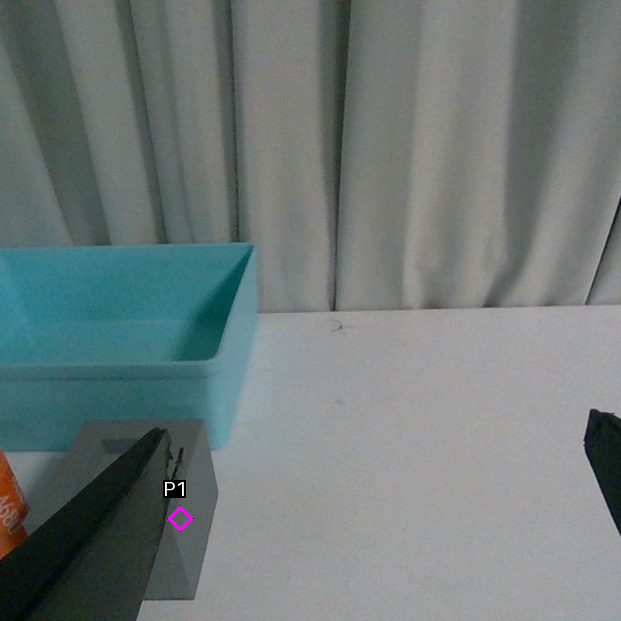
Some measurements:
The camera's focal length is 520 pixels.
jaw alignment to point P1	left by 92 millimeters, then down by 195 millimeters
